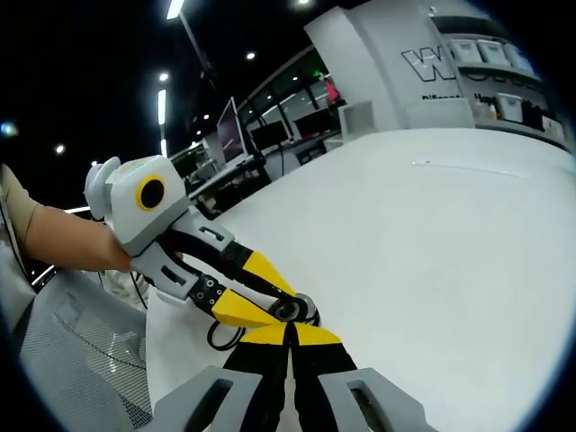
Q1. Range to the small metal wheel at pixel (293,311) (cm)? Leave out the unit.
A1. 13.3

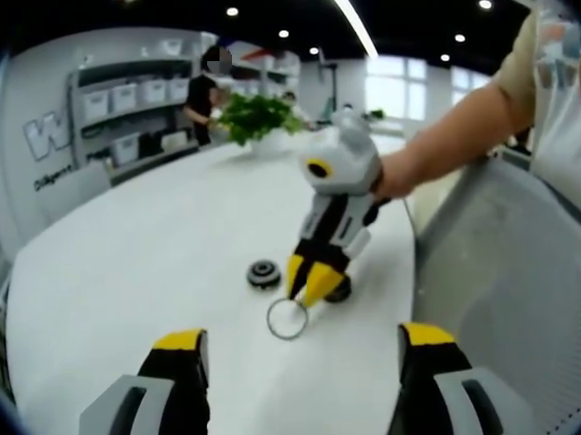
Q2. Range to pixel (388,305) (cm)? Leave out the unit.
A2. 22.8

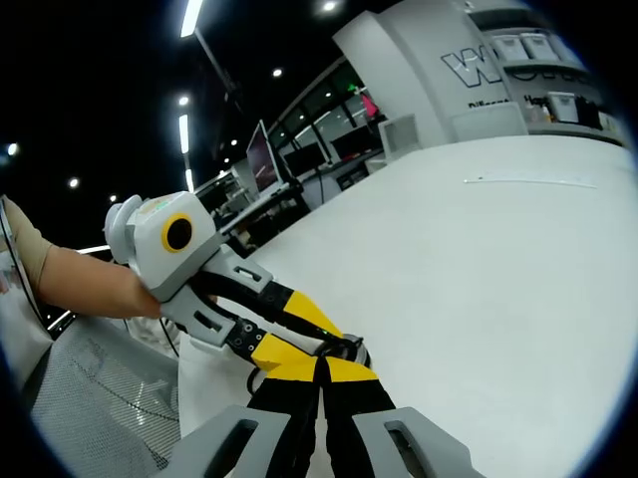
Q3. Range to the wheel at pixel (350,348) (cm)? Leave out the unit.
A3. 13.2

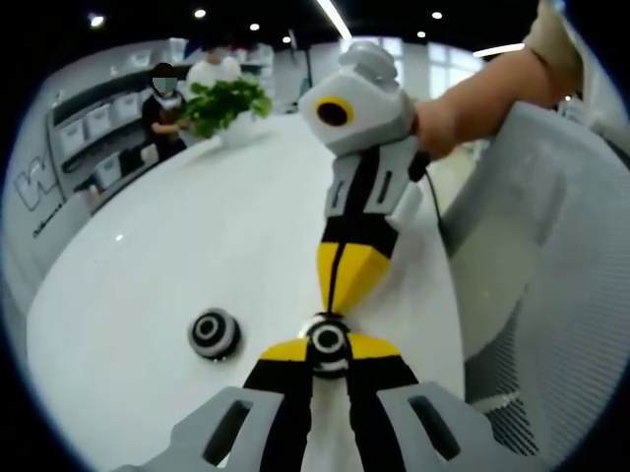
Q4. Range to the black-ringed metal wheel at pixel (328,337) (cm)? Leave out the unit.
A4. 12.4

